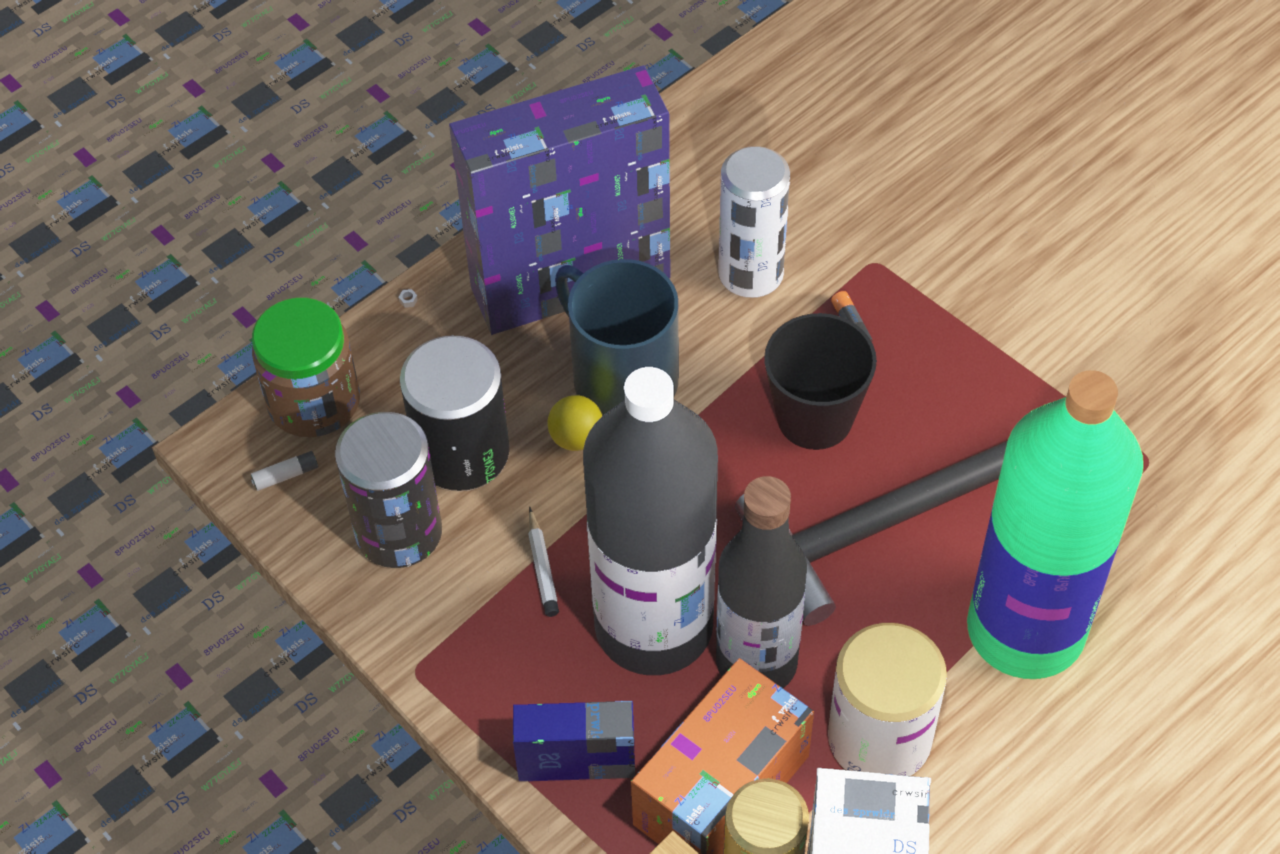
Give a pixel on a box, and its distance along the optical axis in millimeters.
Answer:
(720, 758), 1482 millimeters

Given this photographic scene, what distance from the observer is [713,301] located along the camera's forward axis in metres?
1.78

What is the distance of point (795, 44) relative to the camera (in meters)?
1.93

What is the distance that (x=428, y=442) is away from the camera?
5.363 feet

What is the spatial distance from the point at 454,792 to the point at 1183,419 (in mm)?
1027

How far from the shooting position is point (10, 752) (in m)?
2.45

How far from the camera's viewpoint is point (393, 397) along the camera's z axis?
5.701ft

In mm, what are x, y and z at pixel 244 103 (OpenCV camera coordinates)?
(-534, -436, 2966)

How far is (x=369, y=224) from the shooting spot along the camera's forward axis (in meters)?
2.85

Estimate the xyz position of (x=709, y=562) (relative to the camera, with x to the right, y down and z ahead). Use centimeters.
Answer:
(4.8, 9.3, 150.9)

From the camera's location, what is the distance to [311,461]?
1691 millimetres

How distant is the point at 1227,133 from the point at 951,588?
1.685 ft

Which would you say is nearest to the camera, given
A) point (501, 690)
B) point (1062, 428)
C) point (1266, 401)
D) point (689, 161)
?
point (1062, 428)

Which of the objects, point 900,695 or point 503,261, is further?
point 503,261

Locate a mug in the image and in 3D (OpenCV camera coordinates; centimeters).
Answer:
(619, 318), at (-1.6, -8.6, 174.0)

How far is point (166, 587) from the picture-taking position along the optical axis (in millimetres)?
2563

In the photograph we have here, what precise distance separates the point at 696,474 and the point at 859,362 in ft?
1.03

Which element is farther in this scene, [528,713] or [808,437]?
[808,437]

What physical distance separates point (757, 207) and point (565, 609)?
340 mm
